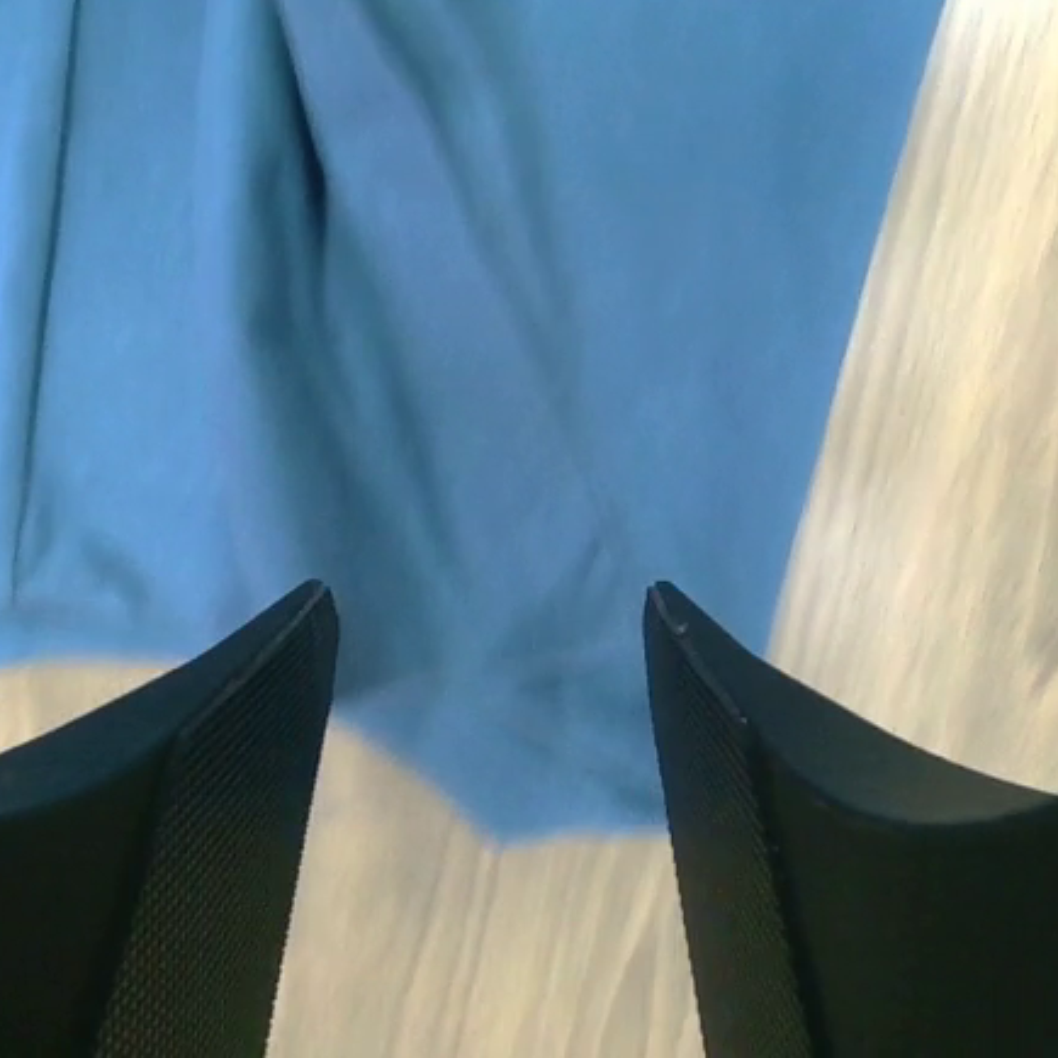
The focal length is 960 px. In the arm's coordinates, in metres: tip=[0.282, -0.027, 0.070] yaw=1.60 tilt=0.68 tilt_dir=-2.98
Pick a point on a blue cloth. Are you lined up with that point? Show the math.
Blue cloth: at (217, 244)
Spot straight below the gripper: (527, 502)
Error right in the picture ~ -0.064 m
Error up in the picture ~ 0.055 m
Picture right, in the arm's axes = (cos(yaw), sin(yaw)) = (cos(1.60), sin(1.60)) = (-0.029, 1.000)
Picture up, in the arm's axes = (-sin(yaw), cos(yaw)) = (-1.000, -0.029)
Move = error right * picture right + error up * picture up = -0.064 * (-0.029, 1.000) + 0.055 * (-1.000, -0.029) = (-0.053, -0.066) m
Goal = tip + move = (0.282, -0.027) + (-0.053, -0.066) = (0.229, -0.093) m
Distance to move = sqrt((-0.053)**2 + (-0.066)**2) = 0.085 m
Lined up (within 0.02 m)? 0.085 >= 0.02, so no
